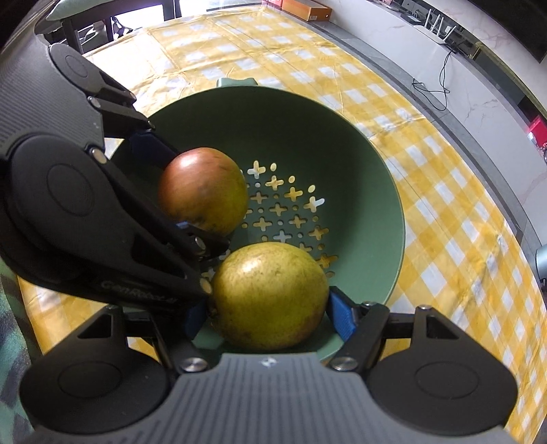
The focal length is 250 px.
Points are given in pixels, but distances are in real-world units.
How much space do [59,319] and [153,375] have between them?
0.207 m

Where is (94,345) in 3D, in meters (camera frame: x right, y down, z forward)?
(-0.048, 0.032, 0.053)

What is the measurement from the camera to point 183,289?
82mm

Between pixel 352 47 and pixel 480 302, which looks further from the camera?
pixel 352 47

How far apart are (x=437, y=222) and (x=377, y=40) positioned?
1.617 metres

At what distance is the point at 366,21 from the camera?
1165 millimetres

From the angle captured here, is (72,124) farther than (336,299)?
No

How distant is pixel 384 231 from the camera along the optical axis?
6.45 inches

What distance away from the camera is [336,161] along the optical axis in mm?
197

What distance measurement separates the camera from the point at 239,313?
0.110m

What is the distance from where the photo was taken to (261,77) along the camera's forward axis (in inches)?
12.39

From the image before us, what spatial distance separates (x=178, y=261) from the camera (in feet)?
0.291

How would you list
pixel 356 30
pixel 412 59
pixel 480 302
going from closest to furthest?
pixel 480 302
pixel 412 59
pixel 356 30

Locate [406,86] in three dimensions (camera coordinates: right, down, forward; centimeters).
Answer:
(76.5, -80.4, 112.0)

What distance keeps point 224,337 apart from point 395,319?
0.080 metres

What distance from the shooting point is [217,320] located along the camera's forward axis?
0.379 ft

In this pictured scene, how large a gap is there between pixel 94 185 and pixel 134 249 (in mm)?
24

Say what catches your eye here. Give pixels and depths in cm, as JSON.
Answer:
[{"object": "yellow-green mango", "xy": [270, 295], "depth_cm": 11.0}, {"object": "colander", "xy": [342, 164], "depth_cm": 19.5}]
